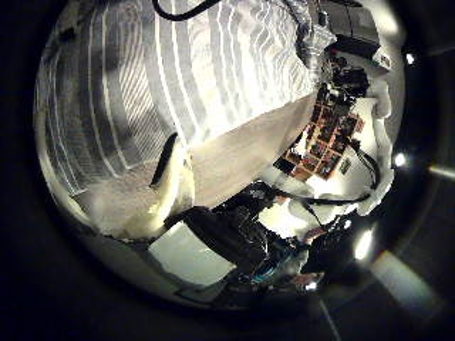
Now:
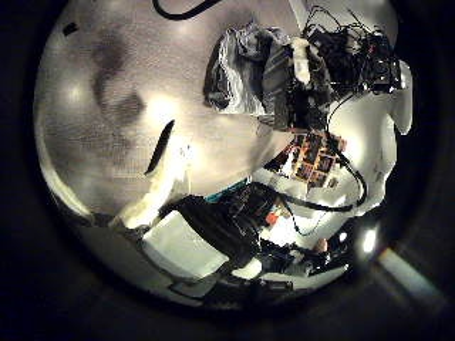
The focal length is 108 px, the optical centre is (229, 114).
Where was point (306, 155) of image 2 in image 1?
[321, 132]
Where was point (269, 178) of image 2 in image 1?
[275, 179]
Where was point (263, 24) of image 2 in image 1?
out of view
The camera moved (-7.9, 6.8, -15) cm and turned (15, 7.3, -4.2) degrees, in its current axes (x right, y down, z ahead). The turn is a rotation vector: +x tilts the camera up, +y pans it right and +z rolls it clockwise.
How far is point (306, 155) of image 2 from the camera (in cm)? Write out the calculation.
Match in image 1: (321, 132)
Lens distortion: too large to triangulate
Depth ≈ 202.1 cm
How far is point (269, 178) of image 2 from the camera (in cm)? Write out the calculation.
Match in image 1: (275, 179)
Lens distortion: too large to triangulate
Depth ≈ 49.6 cm
